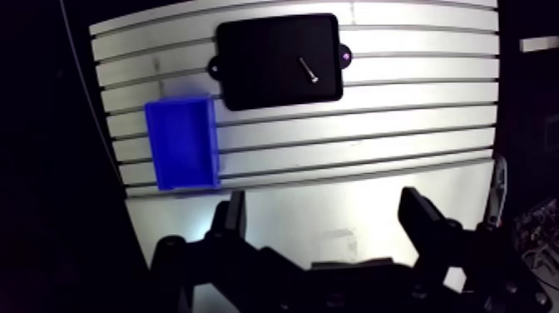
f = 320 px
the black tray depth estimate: 20.5 inches
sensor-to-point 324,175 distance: 23.5 inches
